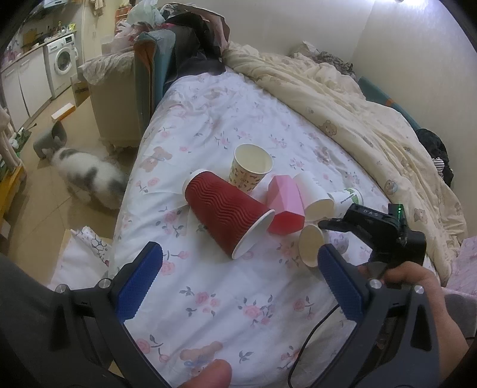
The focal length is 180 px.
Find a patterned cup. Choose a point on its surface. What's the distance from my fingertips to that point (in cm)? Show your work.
Where the fingertips would meet: at (239, 239), depth ≈ 13.1 cm
Patterned cup: at (252, 163), depth ≈ 29.3 cm
Ahead = object depth - fingertip depth = 29.3 - 13.1 = 16.2 cm
Right of the fingertips ≈ 2.1 cm
Down from the fingertips ≈ -8.0 cm
Total distance = sqrt(ahead^2 + right^2 + down^2) = sqrt(16.2^2 + 2.1^2 + (-8.0)^2) = 18.2 cm
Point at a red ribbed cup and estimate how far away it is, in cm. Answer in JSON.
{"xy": [235, 220], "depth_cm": 21.6}
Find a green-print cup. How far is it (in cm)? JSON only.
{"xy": [350, 195], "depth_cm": 32.3}
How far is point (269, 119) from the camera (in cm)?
52.4
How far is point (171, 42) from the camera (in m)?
0.38
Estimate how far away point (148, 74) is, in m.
0.37
